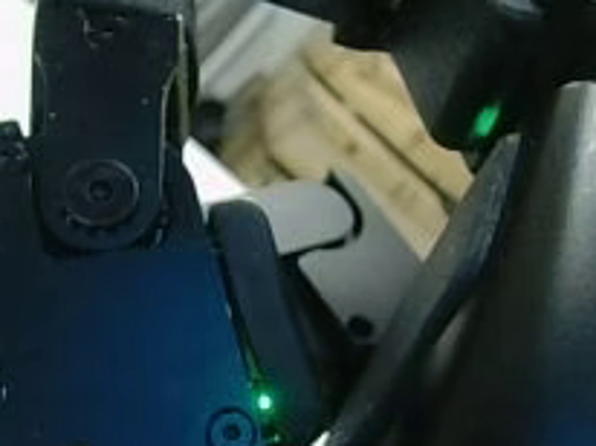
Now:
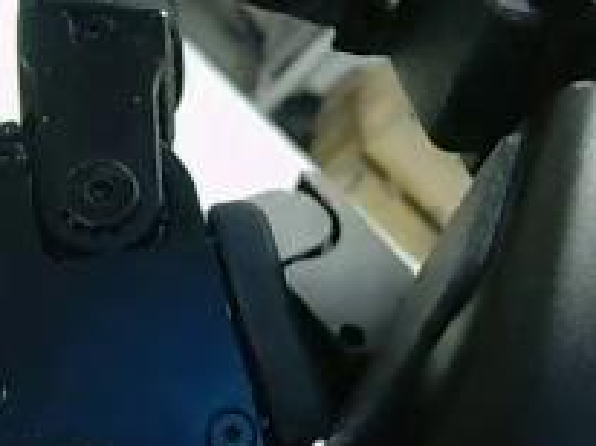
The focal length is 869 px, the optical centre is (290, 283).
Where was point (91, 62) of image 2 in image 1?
on the gripper
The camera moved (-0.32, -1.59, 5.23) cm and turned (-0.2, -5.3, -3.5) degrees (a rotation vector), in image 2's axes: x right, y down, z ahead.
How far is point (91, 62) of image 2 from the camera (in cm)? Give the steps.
Same point in image 1: it moves with the camera, so can't triangulate
Estimated depth ≈ 7.5 cm
